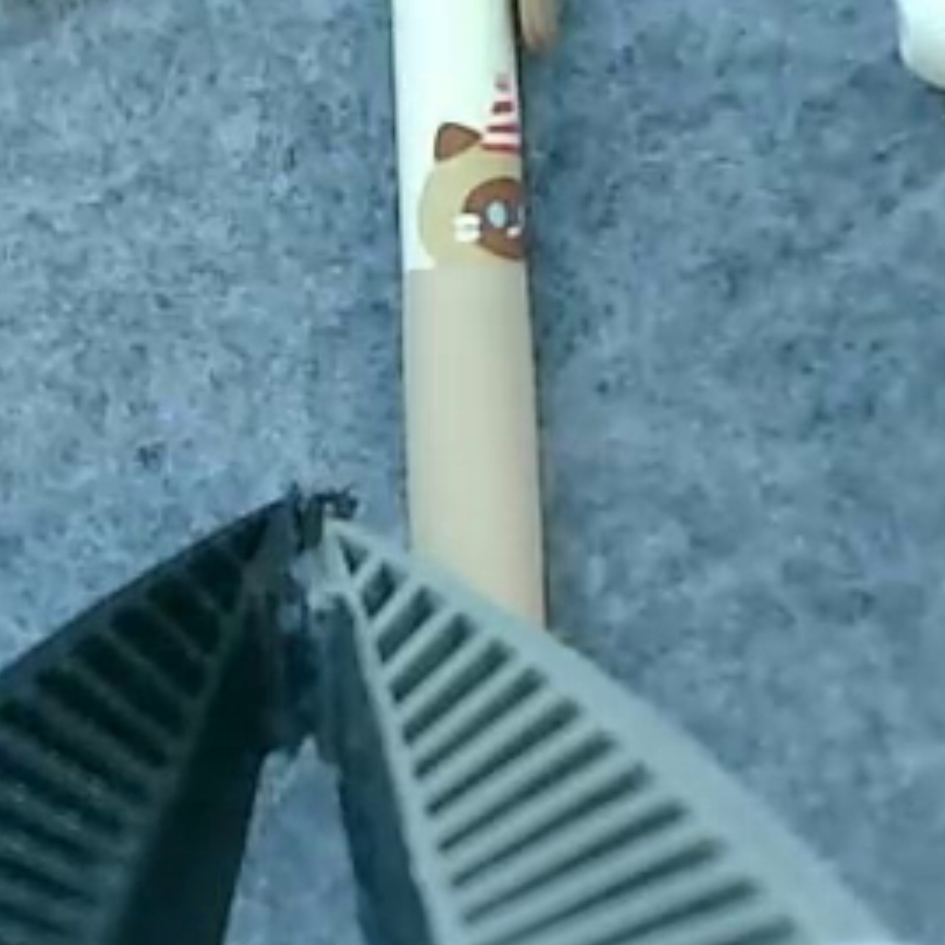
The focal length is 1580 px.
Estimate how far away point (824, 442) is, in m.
0.131
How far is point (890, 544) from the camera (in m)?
0.129
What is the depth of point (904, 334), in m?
0.131
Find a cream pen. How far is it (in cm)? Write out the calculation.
Location: (463, 89)
Edge pixels: (394, 42), (548, 37)
Apparent size = sqrt((548 - 394)**2 + (42 - 37)**2) = 154 px
Physical size ~ 1.3 cm
Depth = focal length * physical size / apparent size = 1580 * 1.3 / 154 = 13.3 cm
